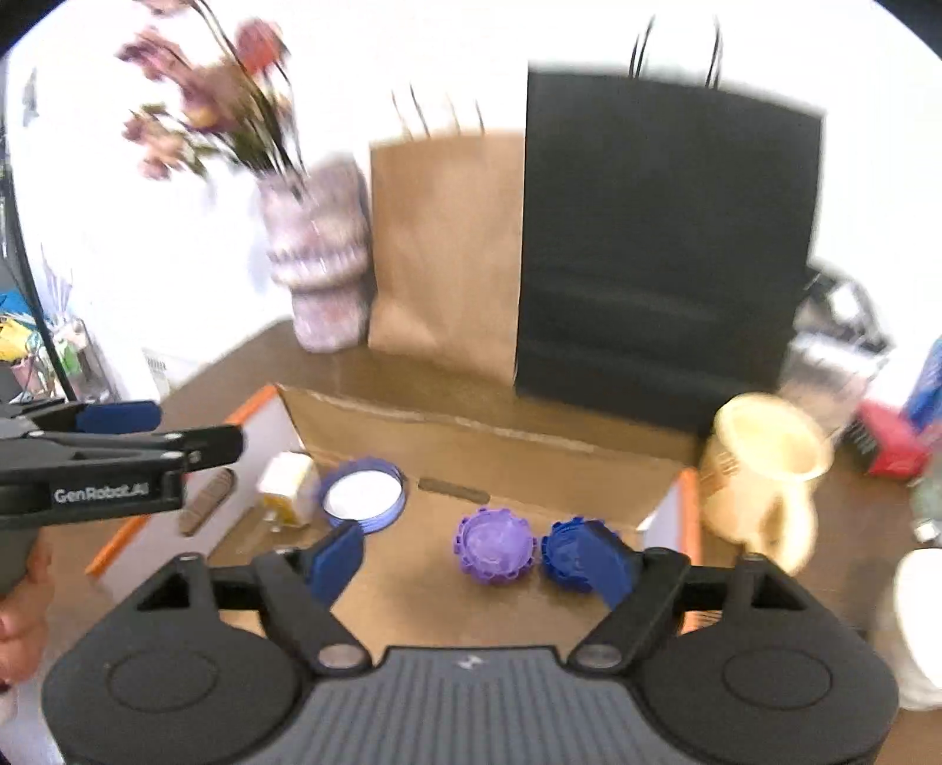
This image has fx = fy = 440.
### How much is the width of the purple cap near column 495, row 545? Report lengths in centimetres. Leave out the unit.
5.5

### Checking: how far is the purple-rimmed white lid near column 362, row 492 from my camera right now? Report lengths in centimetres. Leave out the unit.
33.8

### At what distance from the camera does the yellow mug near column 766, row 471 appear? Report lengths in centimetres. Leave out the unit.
24.7

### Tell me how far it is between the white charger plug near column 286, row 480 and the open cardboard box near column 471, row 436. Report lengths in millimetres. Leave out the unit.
142

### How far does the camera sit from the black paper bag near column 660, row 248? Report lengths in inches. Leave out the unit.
12.5

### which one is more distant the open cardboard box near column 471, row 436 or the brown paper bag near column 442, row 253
brown paper bag

